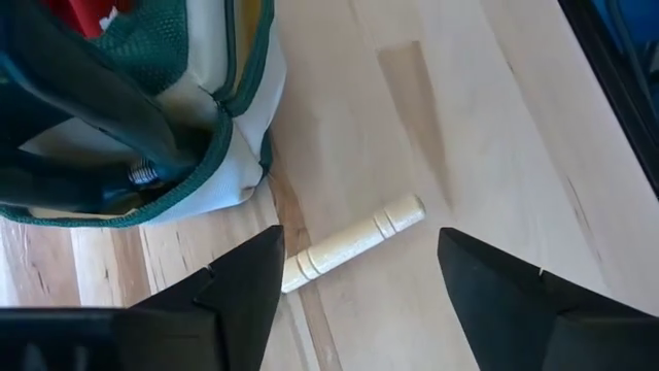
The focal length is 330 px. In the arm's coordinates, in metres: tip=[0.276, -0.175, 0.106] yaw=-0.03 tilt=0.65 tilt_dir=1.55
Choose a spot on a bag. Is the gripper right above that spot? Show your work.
Bag: at (186, 123)
Spot straight below the gripper: (350, 267)
Error right in the image ≈ -0.058 m
Error up in the image ≈ 0.039 m
Image right, in the arm's axes = (cos(yaw), sin(yaw)) = (cos(-0.03), sin(-0.03)) = (1.000, -0.030)
Image up, in the arm's axes = (-sin(yaw), cos(yaw)) = (0.030, 1.000)
Move = error right × image right + error up × image up = -0.058 × (1.000, -0.030) + 0.039 × (0.030, 1.000) = (-0.057, 0.041) m
New position = tip + move = (0.276, -0.175) + (-0.057, 0.041) = (0.219, -0.134) m
Distance to move = √((-0.057)² + 0.041²) = 0.070 m
Lined up (within 0.02 m)? 0.070 ≥ 0.02, so no
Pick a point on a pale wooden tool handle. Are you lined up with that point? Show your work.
Pale wooden tool handle: at (327, 254)
Spot straight below the gripper: (350, 267)
Error right in the image ≈ -0.013 m
Error up in the image ≈ 0.007 m
Image right, in the arm's axes = (cos(yaw), sin(yaw)) = (cos(-0.03), sin(-0.03)) = (1.000, -0.030)
Image up, in the arm's axes = (-sin(yaw), cos(yaw)) = (0.030, 1.000)
Move = error right × image right + error up × image up = -0.013 × (1.000, -0.030) + 0.007 × (0.030, 1.000) = (-0.013, 0.007) m
New position = tip + move = (0.276, -0.175) + (-0.013, 0.007) = (0.263, -0.168) m
Distance to move = √((-0.013)² + 0.007²) = 0.015 m
Lined up (within 0.02 m)? 0.015 < 0.02, so yes
